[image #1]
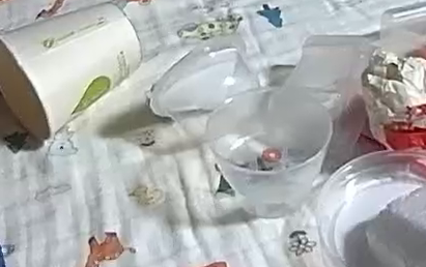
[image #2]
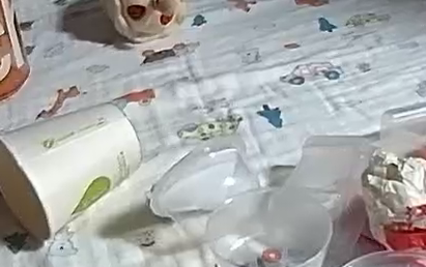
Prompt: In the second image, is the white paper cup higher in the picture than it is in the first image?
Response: no

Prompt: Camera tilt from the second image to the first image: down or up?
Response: down

